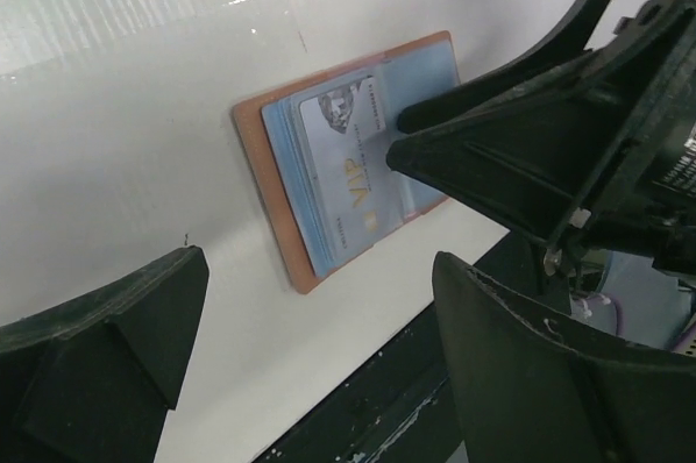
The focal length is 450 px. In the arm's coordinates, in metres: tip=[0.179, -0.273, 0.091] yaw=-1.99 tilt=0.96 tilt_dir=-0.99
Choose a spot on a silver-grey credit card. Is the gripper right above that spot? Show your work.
Silver-grey credit card: pixel (346, 133)
Spot straight below the gripper: (218, 215)
Offset right in the image ≈ 0.066 m
Offset up in the image ≈ 0.038 m
Image right, in the arm's axes = (cos(yaw), sin(yaw)) = (cos(-1.99), sin(-1.99)) = (-0.407, -0.913)
Image up, in the arm's axes = (-sin(yaw), cos(yaw)) = (0.913, -0.407)
Move = offset right × image right + offset up × image up = 0.066 × (-0.407, -0.913) + 0.038 × (0.913, -0.407) = (0.008, -0.076) m
Target = tip + move = (0.179, -0.273) + (0.008, -0.076) = (0.187, -0.349) m
Length of the move = √(0.008² + (-0.076)²) = 0.076 m
Lined up (within 0.02 m)? 0.076 ≥ 0.02, so no
